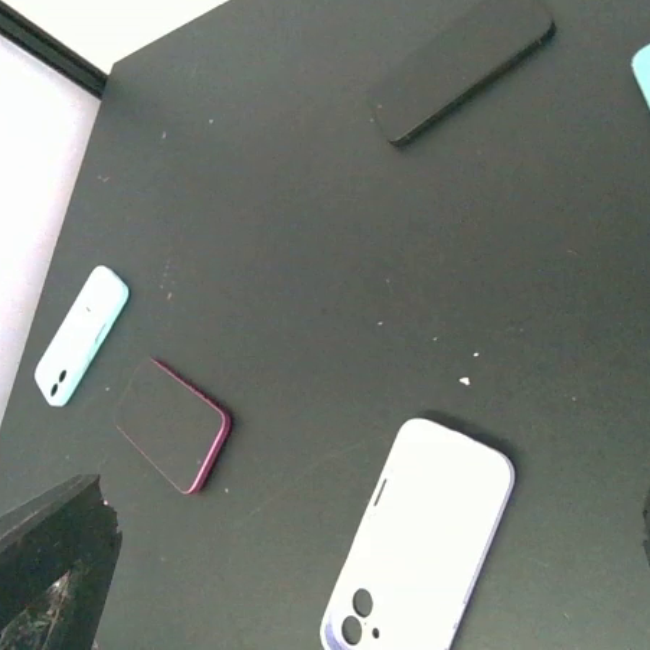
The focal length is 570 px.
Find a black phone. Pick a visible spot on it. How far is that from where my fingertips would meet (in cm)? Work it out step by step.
Where the fingertips would meet: at (380, 502), depth ≈ 9.6 cm
Black phone: at (506, 26), depth ≈ 42.2 cm
Ahead = object depth - fingertip depth = 42.2 - 9.6 = 32.6 cm
Right of the fingertips ≈ 10.4 cm
Down from the fingertips ≈ -24.4 cm
Total distance = √(ahead² + right² + down²) = √(32.6² + 10.4² + (-24.4)²) = 42.0 cm
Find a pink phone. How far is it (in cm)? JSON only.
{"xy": [179, 430], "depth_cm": 47.4}
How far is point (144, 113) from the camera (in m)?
0.723
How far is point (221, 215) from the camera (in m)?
0.556
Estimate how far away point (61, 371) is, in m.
0.615
